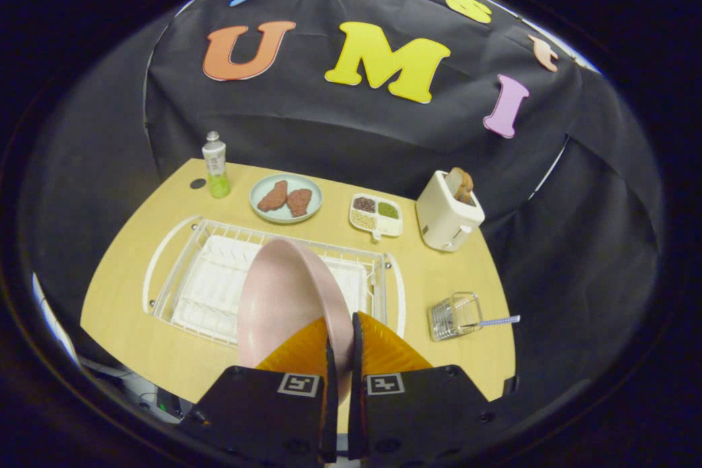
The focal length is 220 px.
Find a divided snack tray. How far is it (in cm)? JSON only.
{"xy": [377, 215], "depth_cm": 63.9}
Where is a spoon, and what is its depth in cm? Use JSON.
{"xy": [498, 321], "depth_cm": 29.6}
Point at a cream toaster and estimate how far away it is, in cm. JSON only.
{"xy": [449, 211], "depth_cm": 50.5}
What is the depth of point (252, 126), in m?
0.643
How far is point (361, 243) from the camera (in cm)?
56.6
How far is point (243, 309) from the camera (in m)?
0.227
